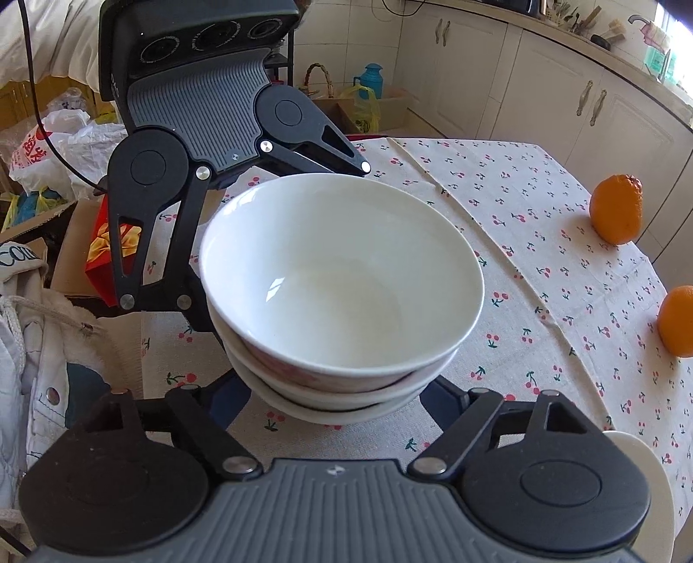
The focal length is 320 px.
What distance is the surface at (479,257) from the camera at? No need to be exact. Don't use digits.
Twenty-six centimetres.
What's the depth of the red box in this frame? No need to be exact. Don't use digits.
Forty-two centimetres.
